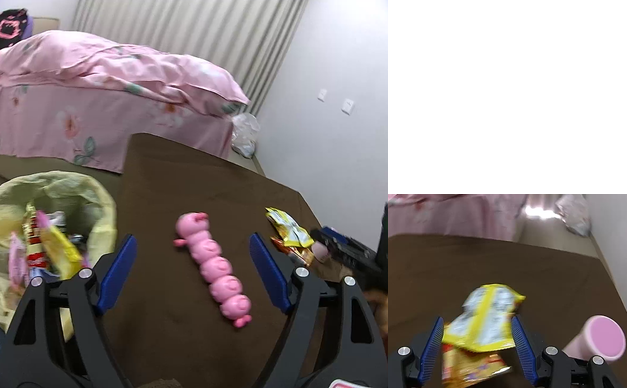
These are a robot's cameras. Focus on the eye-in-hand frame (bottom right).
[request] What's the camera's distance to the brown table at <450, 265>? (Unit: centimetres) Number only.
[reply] 28.0
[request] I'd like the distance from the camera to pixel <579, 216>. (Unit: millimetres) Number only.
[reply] 1423
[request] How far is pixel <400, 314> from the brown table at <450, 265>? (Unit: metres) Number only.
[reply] 0.128
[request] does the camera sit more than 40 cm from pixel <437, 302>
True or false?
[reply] false
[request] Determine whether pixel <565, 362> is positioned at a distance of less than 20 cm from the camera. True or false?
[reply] true
